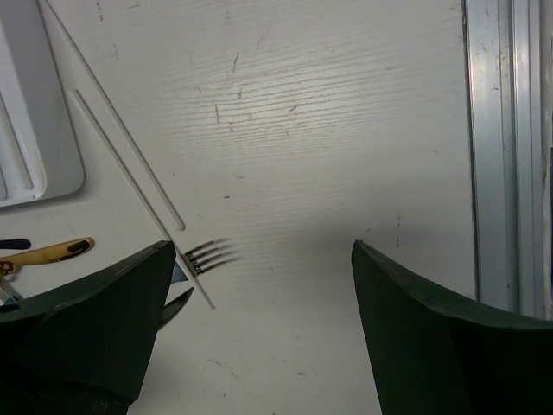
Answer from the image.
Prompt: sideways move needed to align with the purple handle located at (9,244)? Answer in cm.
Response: 27 cm to the left

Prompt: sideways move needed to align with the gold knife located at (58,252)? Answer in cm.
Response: 21 cm to the left

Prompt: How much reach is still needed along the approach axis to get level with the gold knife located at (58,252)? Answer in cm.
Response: Approximately 10 cm

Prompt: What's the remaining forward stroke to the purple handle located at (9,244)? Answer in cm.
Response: Approximately 11 cm

